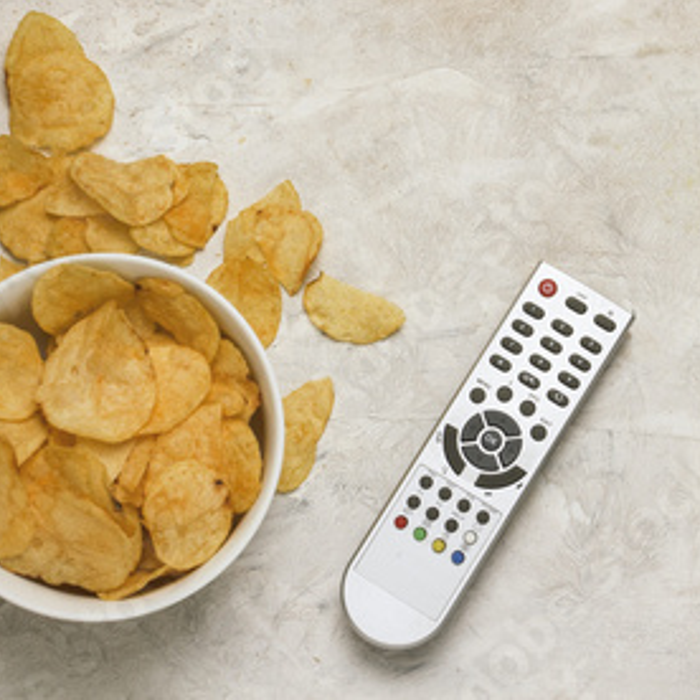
Operator: will need to grip the tv remote control, how wide is it
Measure in metres. Leave out the unit.
Robot: 0.052
Operator: Need to know how long the tv remote control is before moving on. Measure in metres. Leave out the unit.
Robot: 0.200
Operator: Would a 0.03 meters slot accommodate the potato chip at column 100, row 379 widthwise? Answer yes or no.
Robot: No.
Operator: How much distance lies between the bowl of potato chips at column 97, row 437 and the tv remote control at column 480, row 457, point to point? Measure in metres. Leave out the unit.
Robot: 0.184
